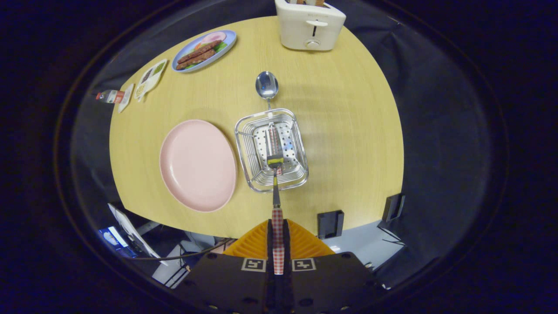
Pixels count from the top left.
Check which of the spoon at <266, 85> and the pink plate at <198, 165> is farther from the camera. the pink plate
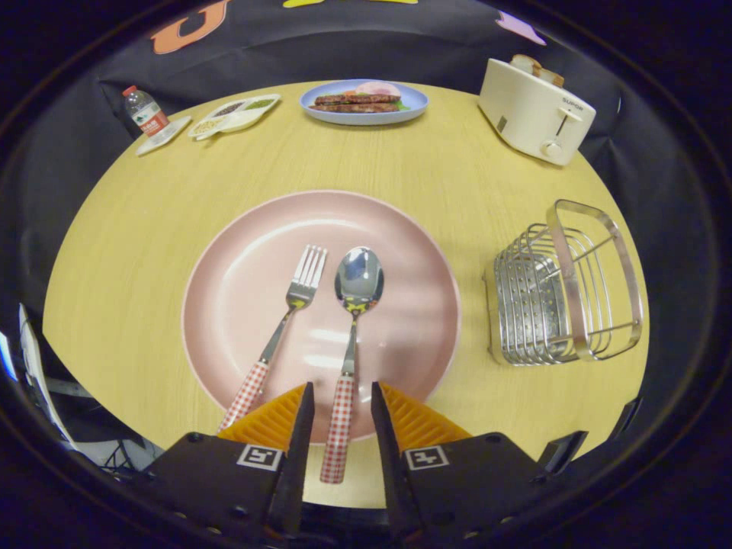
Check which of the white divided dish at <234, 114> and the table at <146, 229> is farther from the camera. the white divided dish
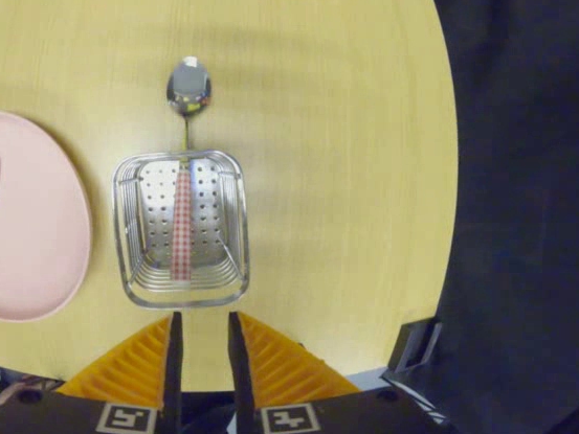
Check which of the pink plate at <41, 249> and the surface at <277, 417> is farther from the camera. the pink plate at <41, 249>
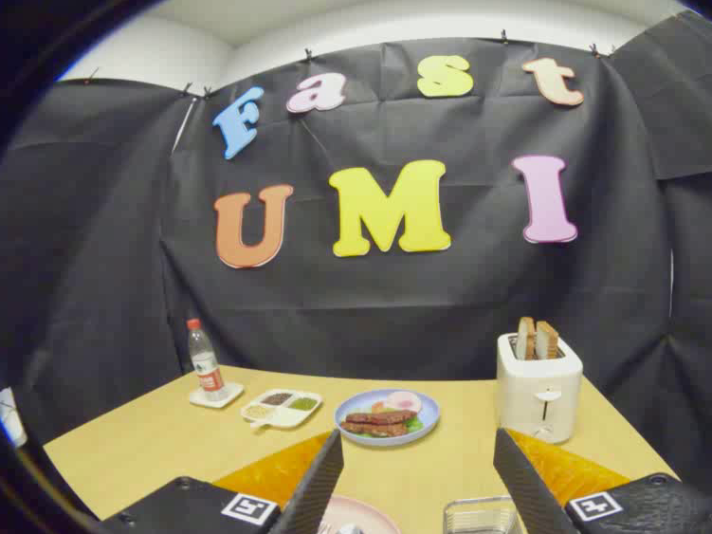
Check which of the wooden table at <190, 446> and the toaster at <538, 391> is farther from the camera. the wooden table
